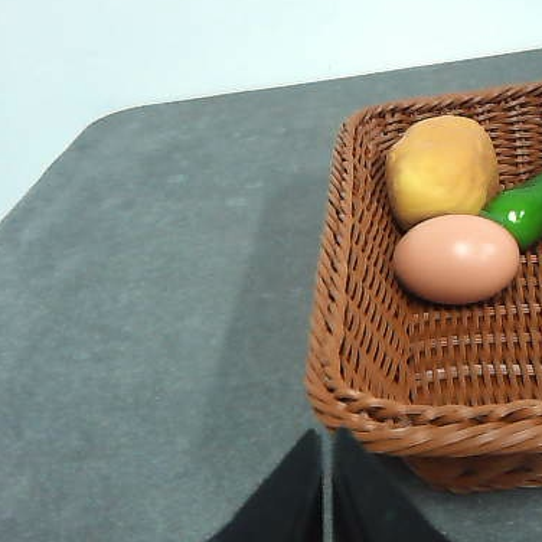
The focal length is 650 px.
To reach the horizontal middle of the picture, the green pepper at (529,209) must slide left.
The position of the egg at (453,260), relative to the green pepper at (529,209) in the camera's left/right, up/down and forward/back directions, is 4.7 cm to the left, 2.8 cm down and 3.7 cm back.
